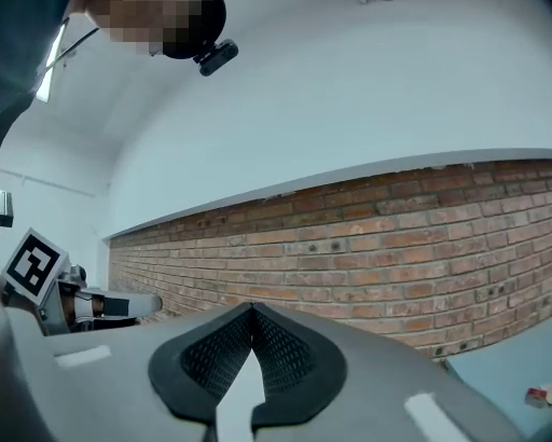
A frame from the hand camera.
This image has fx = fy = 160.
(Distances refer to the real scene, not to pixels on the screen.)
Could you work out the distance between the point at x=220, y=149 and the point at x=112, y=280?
Looks like 2376 millimeters.

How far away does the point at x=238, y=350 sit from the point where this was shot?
Looks like 85 millimeters.

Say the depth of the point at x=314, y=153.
I'd say 501 millimeters.

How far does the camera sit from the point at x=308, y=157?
It's roughly 506 millimeters from the lens.

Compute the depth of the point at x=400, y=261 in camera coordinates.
The camera is 459 millimeters from the point at x=400, y=261.

